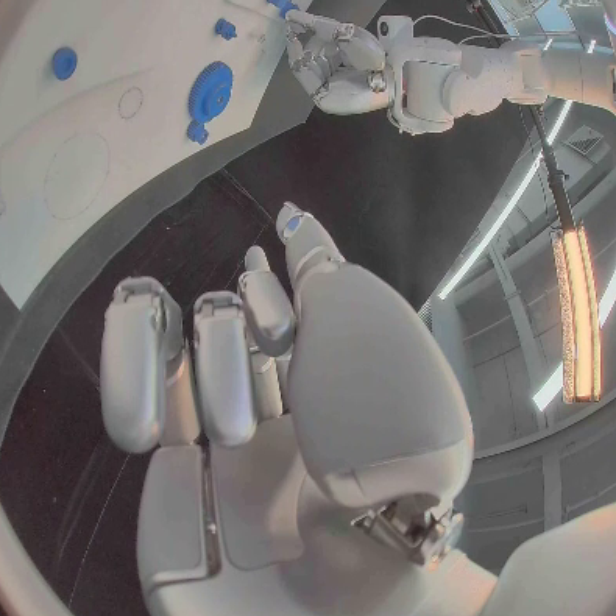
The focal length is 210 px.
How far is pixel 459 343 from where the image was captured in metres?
2.158

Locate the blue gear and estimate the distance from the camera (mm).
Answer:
(209, 86), 155 mm

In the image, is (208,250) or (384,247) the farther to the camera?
(384,247)

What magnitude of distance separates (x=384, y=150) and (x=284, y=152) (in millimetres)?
471

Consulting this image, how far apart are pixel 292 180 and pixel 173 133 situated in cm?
81.8

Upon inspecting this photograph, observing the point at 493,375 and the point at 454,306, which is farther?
the point at 454,306

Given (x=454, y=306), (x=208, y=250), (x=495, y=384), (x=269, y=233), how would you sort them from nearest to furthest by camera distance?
(x=208, y=250) < (x=269, y=233) < (x=495, y=384) < (x=454, y=306)

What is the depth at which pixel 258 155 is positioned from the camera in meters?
0.846

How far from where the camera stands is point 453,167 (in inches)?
33.05

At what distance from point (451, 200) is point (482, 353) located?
2.112m

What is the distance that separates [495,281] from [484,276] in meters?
0.176

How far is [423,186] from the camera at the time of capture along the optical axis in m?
0.909

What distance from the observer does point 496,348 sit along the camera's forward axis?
1973 millimetres

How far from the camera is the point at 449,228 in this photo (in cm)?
100.9

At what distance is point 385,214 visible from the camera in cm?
99.9

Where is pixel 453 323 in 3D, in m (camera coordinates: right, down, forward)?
(1.761, 0.183, 2.200)

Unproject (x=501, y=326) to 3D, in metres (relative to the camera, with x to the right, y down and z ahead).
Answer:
(2.393, 0.242, 1.946)

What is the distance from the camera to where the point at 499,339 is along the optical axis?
1953 mm
